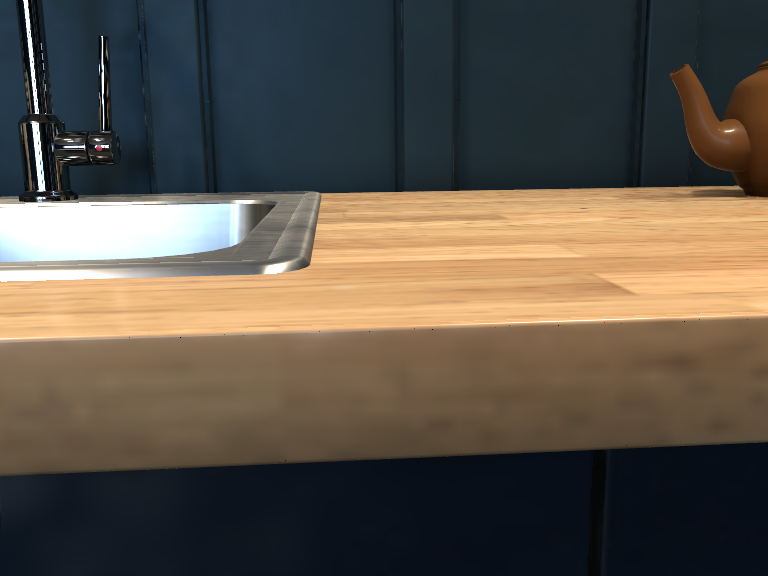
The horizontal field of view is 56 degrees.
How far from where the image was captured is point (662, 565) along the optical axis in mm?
266

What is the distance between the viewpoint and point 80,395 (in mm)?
197

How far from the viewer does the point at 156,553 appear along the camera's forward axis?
250 mm

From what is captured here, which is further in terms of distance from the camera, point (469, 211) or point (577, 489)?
point (469, 211)

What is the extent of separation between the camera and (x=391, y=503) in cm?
25.3

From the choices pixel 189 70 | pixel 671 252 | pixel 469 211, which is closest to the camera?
pixel 671 252

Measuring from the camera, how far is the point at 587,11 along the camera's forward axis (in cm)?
80.7

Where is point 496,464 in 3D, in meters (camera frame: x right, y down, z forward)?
(0.040, 0.062, 0.254)

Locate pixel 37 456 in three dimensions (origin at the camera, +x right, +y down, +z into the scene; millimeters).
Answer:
(-96, 47, 199)

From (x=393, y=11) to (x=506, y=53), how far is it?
13.5 cm

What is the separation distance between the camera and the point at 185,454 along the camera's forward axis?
7.97 inches

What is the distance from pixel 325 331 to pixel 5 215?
0.582 metres

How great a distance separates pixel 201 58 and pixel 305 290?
1.990ft

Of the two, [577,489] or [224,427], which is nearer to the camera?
[224,427]

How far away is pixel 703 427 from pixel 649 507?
62 mm

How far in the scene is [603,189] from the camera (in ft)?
2.639

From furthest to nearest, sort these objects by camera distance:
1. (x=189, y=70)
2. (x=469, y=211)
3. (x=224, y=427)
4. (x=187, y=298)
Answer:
(x=189, y=70) → (x=469, y=211) → (x=187, y=298) → (x=224, y=427)

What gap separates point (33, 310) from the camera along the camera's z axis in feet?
0.740

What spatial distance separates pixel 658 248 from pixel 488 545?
6.55 inches

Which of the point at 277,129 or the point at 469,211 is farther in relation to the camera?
the point at 277,129

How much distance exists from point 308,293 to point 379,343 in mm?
53

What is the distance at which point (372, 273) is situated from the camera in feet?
0.931

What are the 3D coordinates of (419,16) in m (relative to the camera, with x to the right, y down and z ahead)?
(0.038, -0.294, 0.779)
